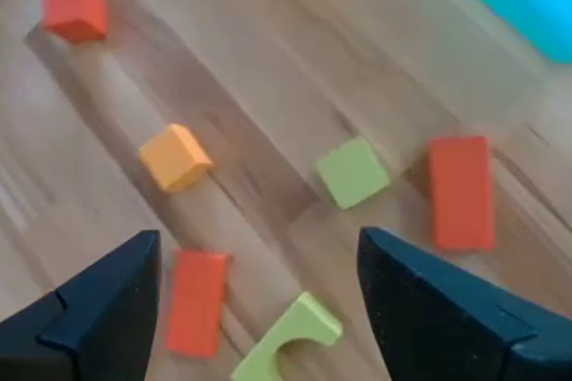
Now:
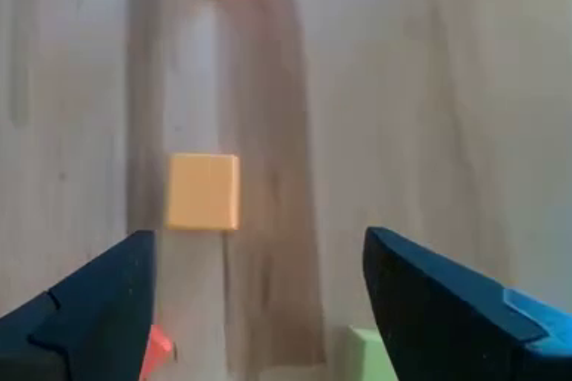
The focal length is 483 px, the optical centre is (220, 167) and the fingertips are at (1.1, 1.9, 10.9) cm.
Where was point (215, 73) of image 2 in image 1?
[135, 86]
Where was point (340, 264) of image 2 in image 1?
[287, 137]
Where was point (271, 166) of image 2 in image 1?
[207, 112]
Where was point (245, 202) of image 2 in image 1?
[206, 144]
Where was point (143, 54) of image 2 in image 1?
[89, 107]
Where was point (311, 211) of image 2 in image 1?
[248, 120]
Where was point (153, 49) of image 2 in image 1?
[92, 101]
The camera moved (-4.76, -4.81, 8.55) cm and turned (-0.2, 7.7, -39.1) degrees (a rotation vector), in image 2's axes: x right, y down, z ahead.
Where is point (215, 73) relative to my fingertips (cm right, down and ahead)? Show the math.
In image 1: (135, 86)
Lens distortion: small
Corrected for the turn = (135, 86) rotated by (0.2, -7.7, 39.1) degrees = (145, 24)
Parallax in x = 145 - 215 = -70 px
Pixels from centre = 145 - 220 = -75 px
Depth = (focal length · move right - pixels from centre · move ahead) / parallax = (483 · (-4.76) - (-75) · 8.55) / (-70) = (-2299.08 - (-641.25)) / (-70) = -1657.83 / (-70) = 23.7 cm
Right of the camera = (x - centre x) · depth / focal length = (215 - 220) · 23.7 / 483 = -0.2 cm
Down from the camera = (y - centre y) · depth / focal length = (73 - 167) · 23.7 / 483 = -4.6 cm
From the fingertips = (right, down, depth) - fingertips = (-0.2, -4.6, 23.7) - (1.1, 1.9, 10.9) = (-1.3, -6.5, 12.8) cm
Is that point where the fingertips would close? no
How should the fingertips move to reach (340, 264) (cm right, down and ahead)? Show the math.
In image 1: (287, 137)
Lens distortion: small
Corrected for the turn = (287, 137) rotated by (0.2, -7.7, 39.1) degrees = (231, 163)
Parallax in x = 231 - 340 = -109 px
Pixels from centre = 231 - 220 = 11 px
Depth = (focal length · move right - pixels from centre · move ahead) / parallax = (483 · (-4.76) - 11 · 8.55) / (-109) = (-2299.08 - 94.05) / (-109) = -2393.13 / (-109) = 22.0 cm
Right of the camera = (x - centre x) · depth / focal length = (340 - 220) · 22.0 / 483 = 5.5 cm
Down from the camera = (y - centre y) · depth / focal length = (264 - 167) · 22.0 / 483 = 4.4 cm
From the fingertips = (right, down, depth) - fingertips = (5.5, 4.4, 22.0) - (1.1, 1.9, 10.9) = (4.4, 2.5, 11.1) cm
Is that point where the fingertips would close? no
